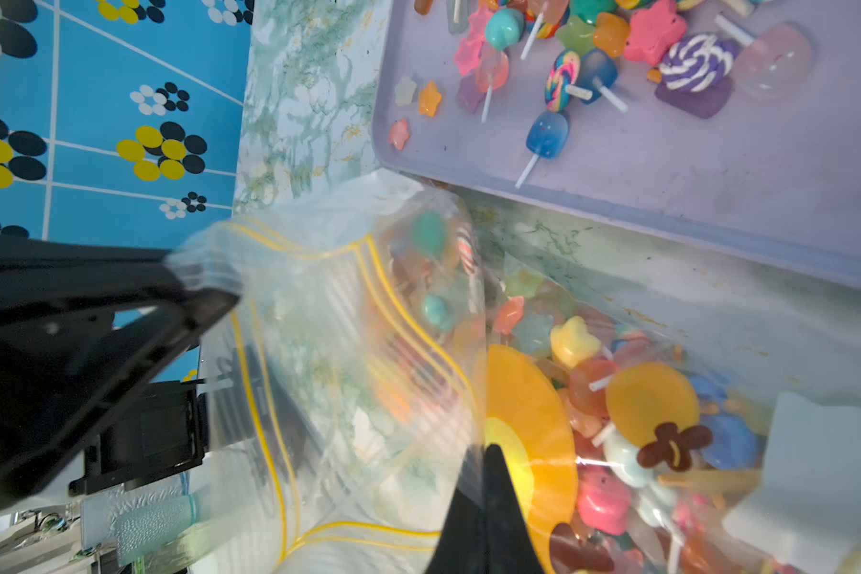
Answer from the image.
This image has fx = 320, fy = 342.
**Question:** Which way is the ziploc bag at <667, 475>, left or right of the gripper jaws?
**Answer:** right

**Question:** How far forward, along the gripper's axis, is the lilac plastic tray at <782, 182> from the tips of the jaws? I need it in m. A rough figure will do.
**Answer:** 0.06

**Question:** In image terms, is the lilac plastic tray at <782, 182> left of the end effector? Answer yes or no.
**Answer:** No

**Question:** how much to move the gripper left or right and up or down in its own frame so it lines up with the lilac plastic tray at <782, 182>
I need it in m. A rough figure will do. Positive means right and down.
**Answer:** (0.12, -0.06)

